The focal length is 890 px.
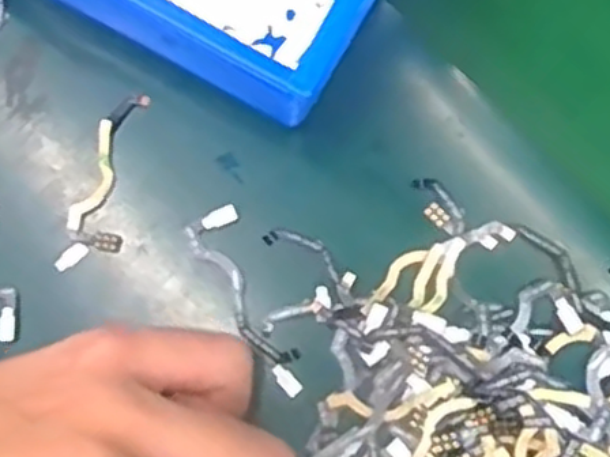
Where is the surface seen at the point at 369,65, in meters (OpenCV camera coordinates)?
(0.021, -0.054, 0.295)

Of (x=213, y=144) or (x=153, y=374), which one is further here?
(x=213, y=144)

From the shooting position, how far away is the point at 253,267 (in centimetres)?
28.8

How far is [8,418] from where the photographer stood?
0.724ft

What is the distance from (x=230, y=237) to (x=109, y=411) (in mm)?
85

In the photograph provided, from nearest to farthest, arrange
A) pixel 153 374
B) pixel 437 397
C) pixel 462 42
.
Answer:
pixel 153 374, pixel 437 397, pixel 462 42

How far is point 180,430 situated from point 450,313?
9.9 cm

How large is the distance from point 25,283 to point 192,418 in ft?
0.29

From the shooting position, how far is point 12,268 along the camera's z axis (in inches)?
11.25

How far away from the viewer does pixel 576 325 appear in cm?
28.1

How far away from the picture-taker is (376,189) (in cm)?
29.2

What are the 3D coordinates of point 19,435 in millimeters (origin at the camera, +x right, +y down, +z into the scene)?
(-70, 51, 216)

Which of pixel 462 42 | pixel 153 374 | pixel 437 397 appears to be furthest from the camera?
pixel 462 42

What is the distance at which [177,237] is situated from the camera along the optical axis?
0.949ft

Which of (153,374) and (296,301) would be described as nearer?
(153,374)

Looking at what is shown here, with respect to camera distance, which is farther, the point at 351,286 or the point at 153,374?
the point at 351,286

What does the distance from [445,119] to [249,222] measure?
0.240ft

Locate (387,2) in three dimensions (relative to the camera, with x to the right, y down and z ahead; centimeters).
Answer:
(2.7, -7.6, 29.7)

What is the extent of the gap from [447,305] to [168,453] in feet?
0.34

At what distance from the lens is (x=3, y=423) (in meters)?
0.22

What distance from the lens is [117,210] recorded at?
29.2 centimetres

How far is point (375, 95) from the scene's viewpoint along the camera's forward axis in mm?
295

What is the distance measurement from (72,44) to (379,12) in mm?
106
